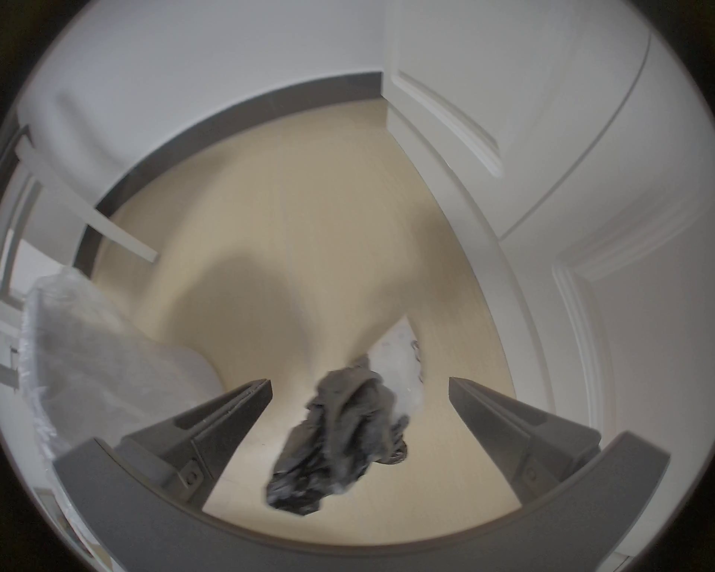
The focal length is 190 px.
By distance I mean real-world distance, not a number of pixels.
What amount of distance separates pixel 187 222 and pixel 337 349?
40.2 cm

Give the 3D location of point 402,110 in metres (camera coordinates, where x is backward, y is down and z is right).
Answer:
(-0.253, -0.300, 0.076)

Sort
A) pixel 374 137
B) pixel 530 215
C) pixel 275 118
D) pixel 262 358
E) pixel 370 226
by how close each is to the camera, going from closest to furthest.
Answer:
pixel 530 215, pixel 262 358, pixel 370 226, pixel 374 137, pixel 275 118

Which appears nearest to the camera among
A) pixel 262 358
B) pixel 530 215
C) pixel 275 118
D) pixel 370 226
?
pixel 530 215

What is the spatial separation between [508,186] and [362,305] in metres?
0.21

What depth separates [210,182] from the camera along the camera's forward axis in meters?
0.35

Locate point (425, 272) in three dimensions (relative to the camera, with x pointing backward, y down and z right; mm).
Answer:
(-264, -21, 96)

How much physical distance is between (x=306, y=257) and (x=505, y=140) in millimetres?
273

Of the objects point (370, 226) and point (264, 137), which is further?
point (264, 137)

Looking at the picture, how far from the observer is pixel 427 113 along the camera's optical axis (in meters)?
0.20

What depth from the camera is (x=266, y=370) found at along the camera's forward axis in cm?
22.8

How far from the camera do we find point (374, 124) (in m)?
0.39

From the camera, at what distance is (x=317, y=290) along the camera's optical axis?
10.21 inches

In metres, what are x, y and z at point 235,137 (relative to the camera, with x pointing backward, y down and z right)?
(-0.410, -0.432, -0.354)

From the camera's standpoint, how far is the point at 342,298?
0.26 meters

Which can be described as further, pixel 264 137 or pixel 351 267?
pixel 264 137

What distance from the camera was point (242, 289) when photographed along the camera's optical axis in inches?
10.33

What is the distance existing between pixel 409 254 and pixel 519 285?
5.90 inches

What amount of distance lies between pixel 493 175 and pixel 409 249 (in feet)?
0.49

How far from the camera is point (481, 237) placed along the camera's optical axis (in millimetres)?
211

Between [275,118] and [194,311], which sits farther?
[275,118]

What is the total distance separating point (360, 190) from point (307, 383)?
0.31m

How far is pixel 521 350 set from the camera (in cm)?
18.3
